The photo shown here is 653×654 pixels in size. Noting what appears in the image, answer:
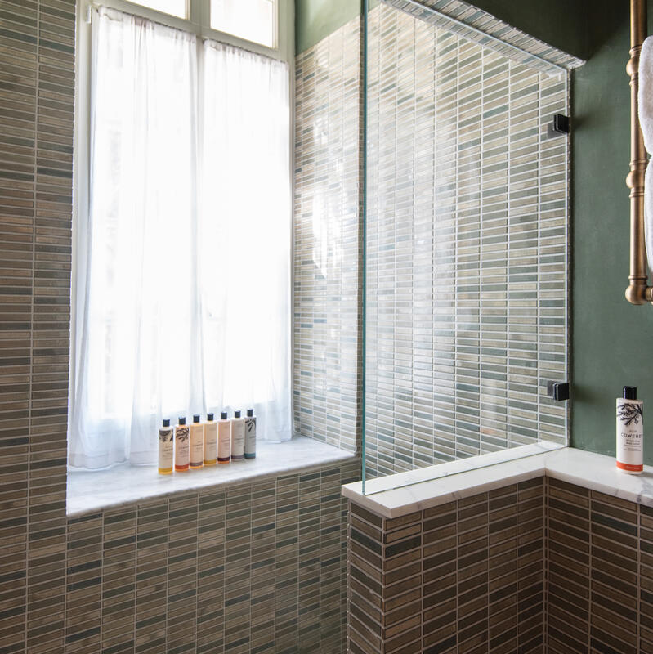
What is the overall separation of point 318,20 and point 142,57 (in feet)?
2.66

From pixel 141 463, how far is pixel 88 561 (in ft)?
1.61

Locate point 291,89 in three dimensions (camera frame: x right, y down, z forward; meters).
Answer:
(-0.17, -1.15, 2.32)

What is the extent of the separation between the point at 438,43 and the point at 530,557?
128 centimetres

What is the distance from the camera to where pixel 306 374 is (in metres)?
2.25

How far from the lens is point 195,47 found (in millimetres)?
2020

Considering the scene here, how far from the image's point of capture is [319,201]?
7.08 feet

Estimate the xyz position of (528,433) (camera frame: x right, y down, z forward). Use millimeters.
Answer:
(555, 293, 1313)

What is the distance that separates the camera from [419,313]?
1.22 meters

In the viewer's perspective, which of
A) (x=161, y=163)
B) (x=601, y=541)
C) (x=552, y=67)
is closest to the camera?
(x=601, y=541)

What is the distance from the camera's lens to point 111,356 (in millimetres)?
1827

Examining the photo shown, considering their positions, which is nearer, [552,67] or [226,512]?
[552,67]

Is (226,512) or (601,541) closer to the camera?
(601,541)

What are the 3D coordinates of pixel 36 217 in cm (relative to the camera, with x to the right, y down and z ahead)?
(-79, -30, 131)

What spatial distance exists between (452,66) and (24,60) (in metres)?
1.15

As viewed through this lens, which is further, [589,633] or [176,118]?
[176,118]

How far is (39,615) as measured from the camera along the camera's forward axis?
1.29 meters

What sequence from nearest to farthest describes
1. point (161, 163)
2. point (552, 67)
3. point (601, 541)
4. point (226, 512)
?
point (601, 541) < point (552, 67) < point (226, 512) < point (161, 163)

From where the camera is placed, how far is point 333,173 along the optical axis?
81.8 inches

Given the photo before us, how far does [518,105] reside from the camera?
1.29 m

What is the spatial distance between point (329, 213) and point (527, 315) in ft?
3.49

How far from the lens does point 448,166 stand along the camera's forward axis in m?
1.23

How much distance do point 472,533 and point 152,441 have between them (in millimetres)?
1309
